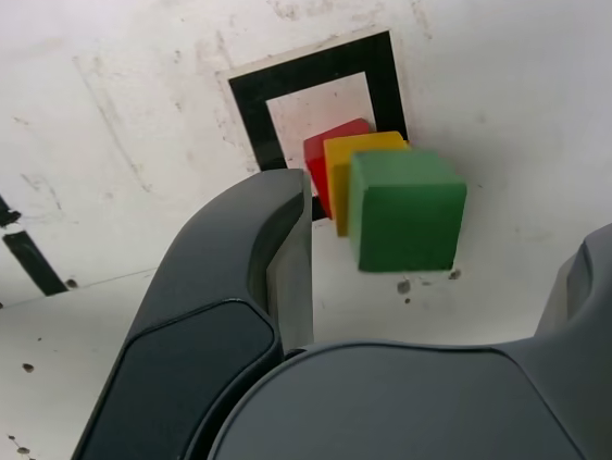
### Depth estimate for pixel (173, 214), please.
Its depth is about 284 millimetres.

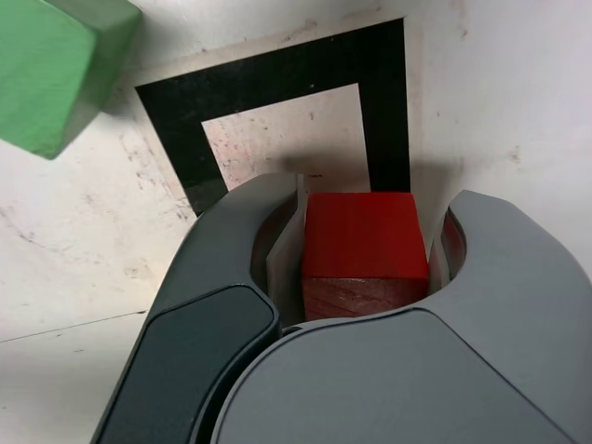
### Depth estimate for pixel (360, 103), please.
Its depth is about 136 millimetres.

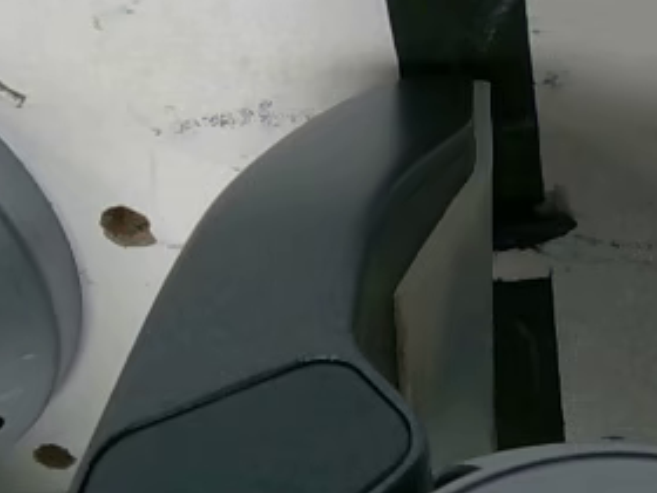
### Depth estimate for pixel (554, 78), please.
Its depth is about 130 millimetres.

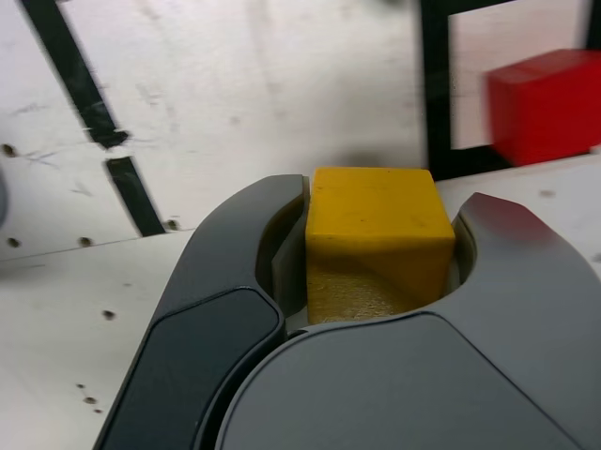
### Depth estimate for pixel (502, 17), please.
Its depth is about 169 millimetres.

